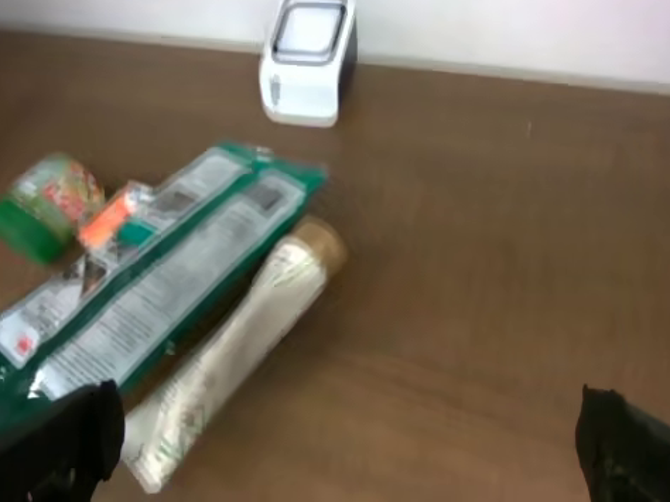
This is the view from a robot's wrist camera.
**To move the white label at column 118, row 340 toward the frame edge it is already nearest, should the wrist yaw left or right?**
right

**Suppose the picture is drawn on a screen starting at its top row. Which shows up first, the green-lidded plastic jar at column 54, row 197 or the white label at column 118, row 340?**
the green-lidded plastic jar

**Cropping in from just one edge, from which edge, bottom or top, would the white label at column 118, row 340 survive longer than the green-lidded plastic jar at column 54, row 197?**
top

